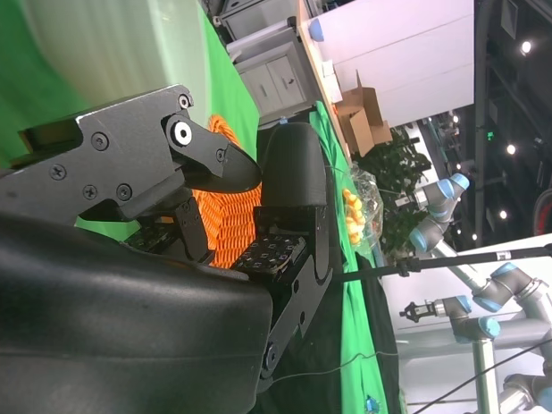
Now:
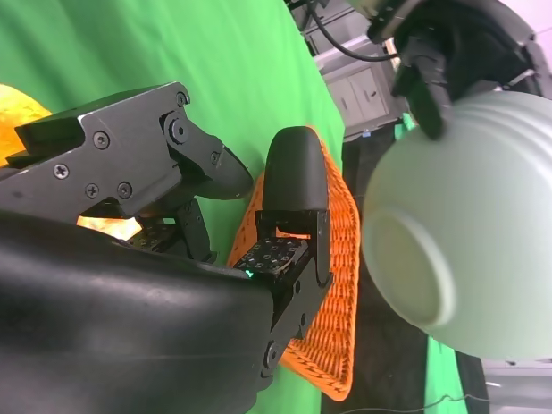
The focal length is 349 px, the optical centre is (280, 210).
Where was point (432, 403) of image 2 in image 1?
[347, 362]
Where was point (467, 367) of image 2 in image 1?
[378, 326]
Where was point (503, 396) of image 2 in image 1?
[409, 349]
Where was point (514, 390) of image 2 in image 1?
[419, 343]
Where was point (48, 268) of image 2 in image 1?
on the gripper
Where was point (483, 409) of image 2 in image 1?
[393, 363]
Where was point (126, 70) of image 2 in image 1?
[17, 59]
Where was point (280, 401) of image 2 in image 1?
hidden
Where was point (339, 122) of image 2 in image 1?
[254, 111]
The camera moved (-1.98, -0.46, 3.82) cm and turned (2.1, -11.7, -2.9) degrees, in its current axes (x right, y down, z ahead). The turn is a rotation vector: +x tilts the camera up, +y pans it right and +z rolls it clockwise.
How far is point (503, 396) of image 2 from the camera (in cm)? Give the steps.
Match in image 1: (409, 349)
Lens distortion: small
Without the rotation = (409, 349) rotated by (-2.1, 11.7, 2.9) degrees = (492, 389)
Parallax in x = 492 − 503 = -11 px
Pixels from centre = 492 − 280 = 212 px
Depth = (focal length × move right − pixels from centre × move ahead) / parallax = (349 × (-1.98) − 212 × 3.82) / (-11) = (-691.02 − 809.84) / (-11) = -1500.86 / (-11) = 136.4 cm
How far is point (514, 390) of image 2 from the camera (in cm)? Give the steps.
Match in image 1: (419, 343)
Lens distortion: small
Without the rotation = (419, 343) rotated by (-2.1, 11.7, 2.9) degrees = (505, 384)
Parallax in x = 505 − 514 = -9 px, too small to triangulate
Depth by eye ≈ 133.2 cm
